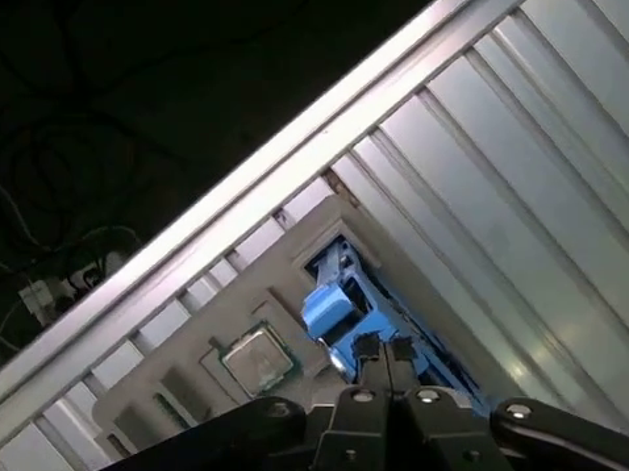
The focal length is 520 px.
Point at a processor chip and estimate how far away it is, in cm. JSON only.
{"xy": [257, 361], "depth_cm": 30.6}
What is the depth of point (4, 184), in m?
1.13
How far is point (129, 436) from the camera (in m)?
0.29
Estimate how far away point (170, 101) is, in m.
1.13
